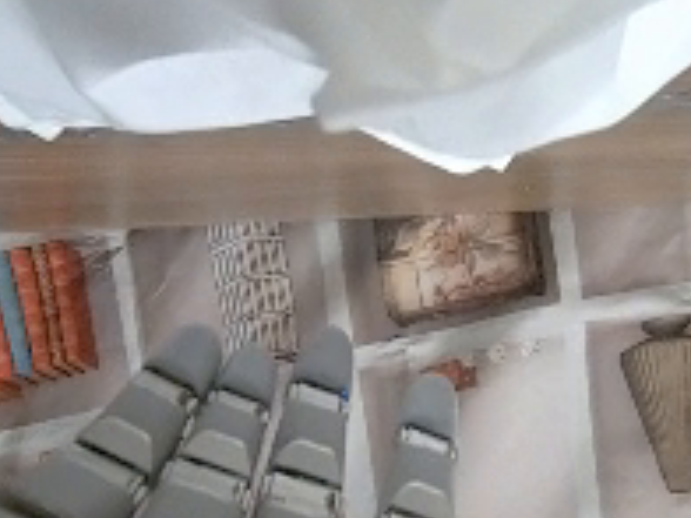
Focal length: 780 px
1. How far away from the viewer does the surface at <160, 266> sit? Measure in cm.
68.3
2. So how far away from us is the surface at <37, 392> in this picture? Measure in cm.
68.7
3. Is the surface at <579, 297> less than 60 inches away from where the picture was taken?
Yes
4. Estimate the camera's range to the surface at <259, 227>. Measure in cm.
67.5
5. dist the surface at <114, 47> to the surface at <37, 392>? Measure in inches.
20.3
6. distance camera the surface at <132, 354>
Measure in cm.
67.6
